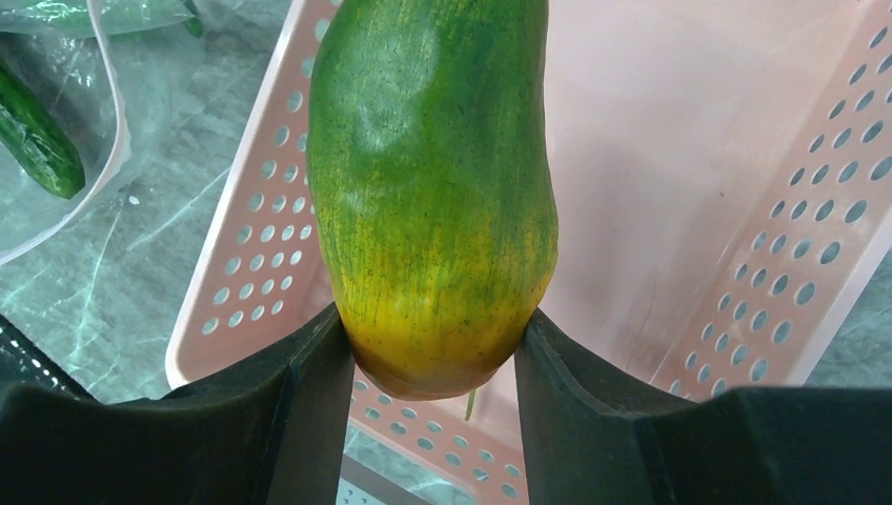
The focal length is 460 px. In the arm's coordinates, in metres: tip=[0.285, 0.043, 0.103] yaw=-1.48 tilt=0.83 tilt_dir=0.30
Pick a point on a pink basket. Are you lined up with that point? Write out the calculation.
Pink basket: at (720, 113)
Going straight down, the gripper lands at: (436, 307)
Offset right in the image: about 0.112 m
Offset up in the image: about 0.079 m
Image right, in the arm's axes = (cos(yaw), sin(yaw)) = (cos(-1.48), sin(-1.48)) = (0.091, -0.996)
Image up, in the arm's axes = (-sin(yaw), cos(yaw)) = (0.996, 0.091)
Move = offset right * image right + offset up * image up = 0.112 * (0.091, -0.996) + 0.079 * (0.996, 0.091) = (0.089, -0.104) m
New position = tip + move = (0.285, 0.043) + (0.089, -0.104) = (0.374, -0.061) m
Length of the move = sqrt(0.089^2 + (-0.104)^2) = 0.137 m
Lined up (within 0.02 m)? 0.137 >= 0.02, so no
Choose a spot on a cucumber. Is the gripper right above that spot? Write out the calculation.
Cucumber: at (41, 147)
Going straight down, the gripper lands at: (436, 307)
Offset right in the image: about -0.266 m
Offset up in the image: about 0.072 m
Image right, in the arm's axes = (cos(yaw), sin(yaw)) = (cos(-1.48), sin(-1.48)) = (0.091, -0.996)
Image up, in the arm's axes = (-sin(yaw), cos(yaw)) = (0.996, 0.091)
Move = offset right * image right + offset up * image up = -0.266 * (0.091, -0.996) + 0.072 * (0.996, 0.091) = (0.048, 0.271) m
New position = tip + move = (0.285, 0.043) + (0.048, 0.271) = (0.333, 0.314) m
Length of the move = sqrt(0.048^2 + 0.271^2) = 0.275 m
Lined up (within 0.02 m)? 0.275 >= 0.02, so no
